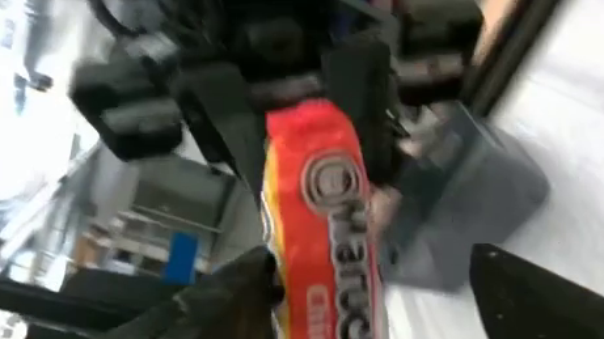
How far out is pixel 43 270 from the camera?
452.9 centimetres

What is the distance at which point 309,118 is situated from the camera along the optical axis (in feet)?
0.33

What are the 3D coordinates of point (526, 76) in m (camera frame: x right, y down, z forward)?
(0.263, -0.109, 0.482)

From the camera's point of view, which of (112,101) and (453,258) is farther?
(453,258)

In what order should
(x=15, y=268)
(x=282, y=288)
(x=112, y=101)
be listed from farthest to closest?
(x=15, y=268) → (x=112, y=101) → (x=282, y=288)

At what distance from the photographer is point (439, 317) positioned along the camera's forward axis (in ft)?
1.58

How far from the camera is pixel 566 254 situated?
350 millimetres

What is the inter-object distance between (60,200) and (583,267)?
523.5 centimetres

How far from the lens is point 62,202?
4722mm

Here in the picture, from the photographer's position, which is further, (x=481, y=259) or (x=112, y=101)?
(x=112, y=101)

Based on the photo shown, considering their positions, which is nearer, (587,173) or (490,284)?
(490,284)

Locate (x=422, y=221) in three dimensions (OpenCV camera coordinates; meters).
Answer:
(0.126, 0.055, 0.430)

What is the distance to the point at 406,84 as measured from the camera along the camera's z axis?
21.1 centimetres

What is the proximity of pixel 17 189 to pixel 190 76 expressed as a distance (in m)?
4.97

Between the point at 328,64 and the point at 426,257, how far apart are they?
0.32 metres

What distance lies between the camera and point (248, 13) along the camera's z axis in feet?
0.65

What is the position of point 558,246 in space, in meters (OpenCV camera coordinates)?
(0.232, 0.070, 0.362)

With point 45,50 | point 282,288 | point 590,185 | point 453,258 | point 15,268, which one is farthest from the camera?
point 15,268

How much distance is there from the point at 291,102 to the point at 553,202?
0.31 m

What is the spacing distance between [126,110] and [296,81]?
0.259ft

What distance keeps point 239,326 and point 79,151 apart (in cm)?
544.0

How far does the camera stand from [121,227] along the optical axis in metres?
4.67

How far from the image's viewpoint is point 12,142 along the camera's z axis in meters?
4.10
